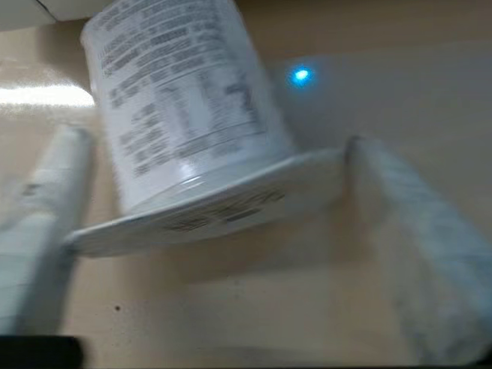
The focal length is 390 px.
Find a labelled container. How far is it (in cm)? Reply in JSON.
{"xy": [181, 88], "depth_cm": 9.3}
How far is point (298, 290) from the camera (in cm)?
12.8
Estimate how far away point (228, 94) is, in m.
0.095
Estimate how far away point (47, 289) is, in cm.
7.7
